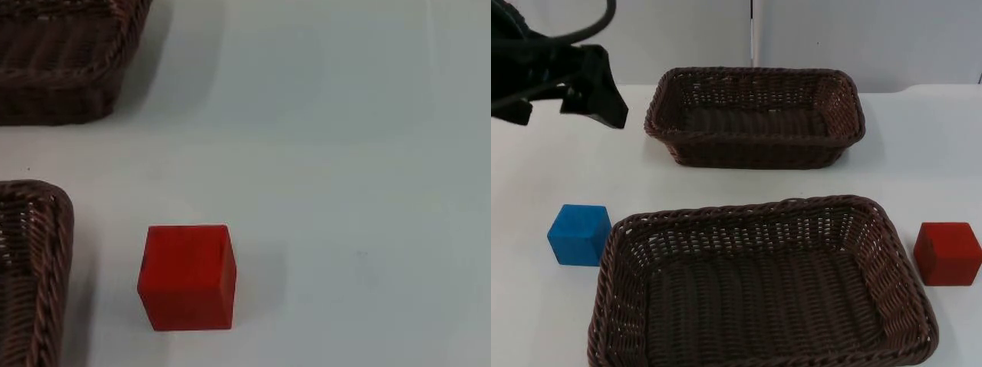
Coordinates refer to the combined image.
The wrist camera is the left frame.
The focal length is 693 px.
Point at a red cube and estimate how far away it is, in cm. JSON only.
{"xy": [186, 278], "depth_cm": 40.6}
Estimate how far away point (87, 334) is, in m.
0.44
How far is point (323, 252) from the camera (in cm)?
48.4
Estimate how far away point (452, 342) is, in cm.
43.5
